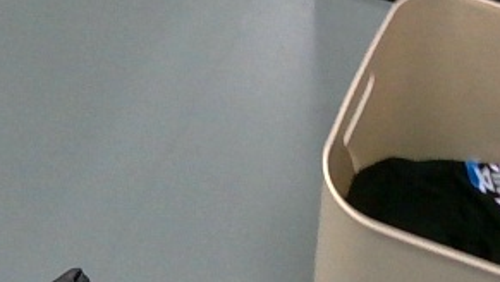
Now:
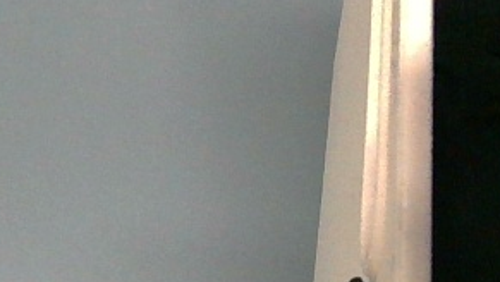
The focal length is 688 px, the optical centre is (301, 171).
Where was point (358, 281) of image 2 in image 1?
on the gripper
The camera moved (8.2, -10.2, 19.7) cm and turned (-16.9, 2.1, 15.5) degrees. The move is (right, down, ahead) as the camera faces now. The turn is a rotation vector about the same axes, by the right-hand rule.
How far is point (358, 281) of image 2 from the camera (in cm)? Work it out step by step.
In image 1: it moves with the camera, so can't triangulate
Depth ~ 9.3 cm
